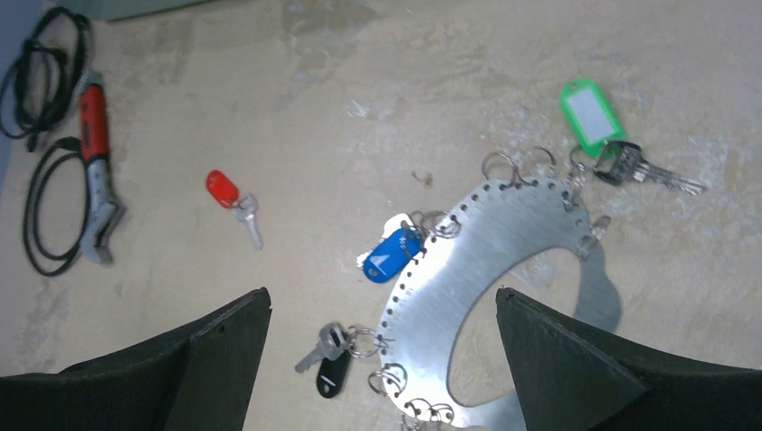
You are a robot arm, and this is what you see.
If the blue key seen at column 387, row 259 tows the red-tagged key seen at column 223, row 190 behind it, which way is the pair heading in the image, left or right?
right

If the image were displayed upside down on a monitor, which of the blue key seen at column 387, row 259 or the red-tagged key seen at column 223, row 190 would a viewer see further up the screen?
the blue key

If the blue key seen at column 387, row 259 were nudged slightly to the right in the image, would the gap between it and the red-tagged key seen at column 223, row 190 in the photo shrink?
no

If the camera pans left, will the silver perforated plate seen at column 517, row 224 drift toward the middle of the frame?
no

